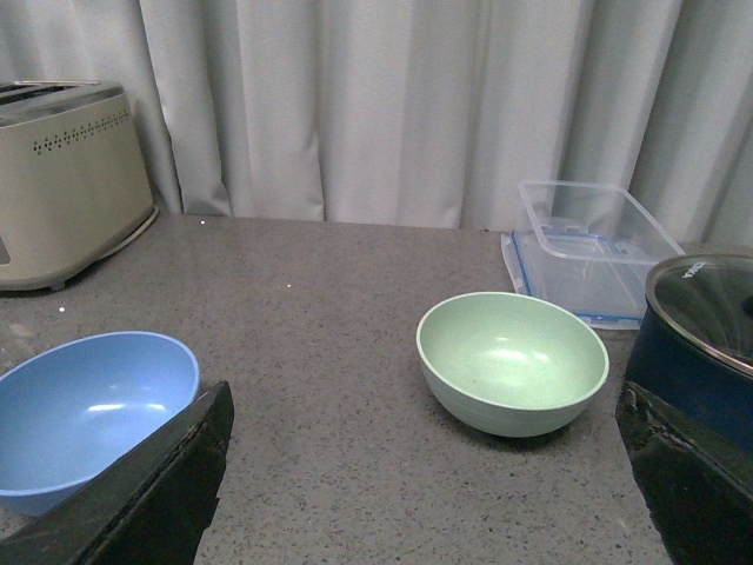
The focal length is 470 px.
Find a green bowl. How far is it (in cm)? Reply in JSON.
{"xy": [513, 365], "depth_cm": 39.4}
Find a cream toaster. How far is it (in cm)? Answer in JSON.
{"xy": [74, 185], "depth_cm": 52.0}
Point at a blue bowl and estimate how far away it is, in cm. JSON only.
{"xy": [82, 403], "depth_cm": 34.8}
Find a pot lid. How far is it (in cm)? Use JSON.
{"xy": [699, 293], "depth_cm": 36.0}
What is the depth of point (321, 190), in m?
0.67
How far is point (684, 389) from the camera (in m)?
0.31
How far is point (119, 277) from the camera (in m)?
0.55
